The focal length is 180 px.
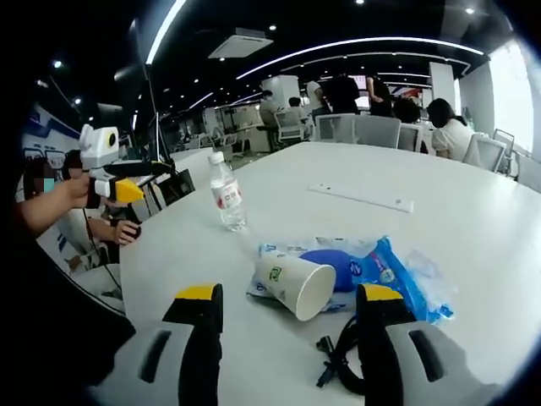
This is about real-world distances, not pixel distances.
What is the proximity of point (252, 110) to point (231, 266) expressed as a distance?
212.40 inches

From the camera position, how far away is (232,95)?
489.3 centimetres

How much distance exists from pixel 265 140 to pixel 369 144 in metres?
3.45

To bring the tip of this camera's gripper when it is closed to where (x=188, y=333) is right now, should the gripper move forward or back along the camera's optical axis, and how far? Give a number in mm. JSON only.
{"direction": "back", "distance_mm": 77}

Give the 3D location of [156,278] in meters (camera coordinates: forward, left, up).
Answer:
(0.289, 0.276, -0.156)

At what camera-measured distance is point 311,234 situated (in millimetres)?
351

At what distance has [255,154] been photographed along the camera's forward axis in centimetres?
428.6

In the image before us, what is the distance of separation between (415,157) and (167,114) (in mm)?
6207

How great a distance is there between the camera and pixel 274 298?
22.5cm

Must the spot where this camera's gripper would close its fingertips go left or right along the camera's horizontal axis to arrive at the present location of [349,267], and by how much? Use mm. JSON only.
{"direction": "right", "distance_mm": 70}

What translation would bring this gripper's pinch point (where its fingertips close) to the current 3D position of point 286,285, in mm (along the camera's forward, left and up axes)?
(50, 10, -29)

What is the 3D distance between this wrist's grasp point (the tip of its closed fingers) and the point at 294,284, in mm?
49

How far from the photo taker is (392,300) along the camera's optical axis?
7.4cm

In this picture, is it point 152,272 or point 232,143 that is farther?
point 232,143

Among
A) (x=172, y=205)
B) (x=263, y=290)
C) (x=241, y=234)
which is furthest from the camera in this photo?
(x=172, y=205)

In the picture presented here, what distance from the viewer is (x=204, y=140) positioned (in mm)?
4414

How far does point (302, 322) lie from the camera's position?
0.644ft

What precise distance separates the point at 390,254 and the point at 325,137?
1.90 m

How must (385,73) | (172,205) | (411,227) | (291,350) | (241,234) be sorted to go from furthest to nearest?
(385,73), (172,205), (241,234), (411,227), (291,350)

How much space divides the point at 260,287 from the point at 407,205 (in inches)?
15.25

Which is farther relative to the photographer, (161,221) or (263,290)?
(161,221)

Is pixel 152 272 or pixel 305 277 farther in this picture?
pixel 152 272

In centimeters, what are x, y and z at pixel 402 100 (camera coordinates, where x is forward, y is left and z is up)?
(102.3, -96.5, 86.8)

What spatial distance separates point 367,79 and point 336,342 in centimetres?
290.5

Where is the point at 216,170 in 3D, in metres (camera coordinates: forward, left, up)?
(0.343, 0.139, 0.074)

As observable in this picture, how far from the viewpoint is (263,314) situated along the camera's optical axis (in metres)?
0.21

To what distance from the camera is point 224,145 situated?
4.54 m
